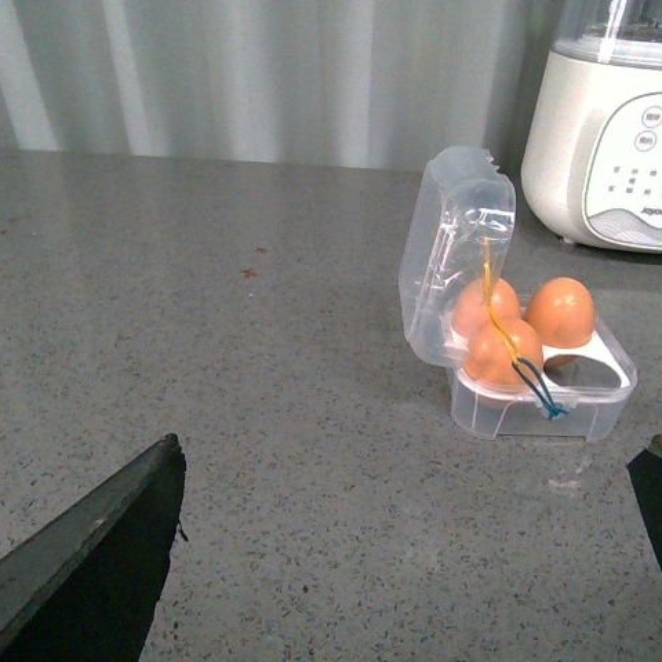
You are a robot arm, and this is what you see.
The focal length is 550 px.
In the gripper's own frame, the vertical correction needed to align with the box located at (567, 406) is 11 centimeters down.
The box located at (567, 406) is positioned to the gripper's right.
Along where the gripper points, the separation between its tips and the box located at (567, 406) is 16 centimeters.
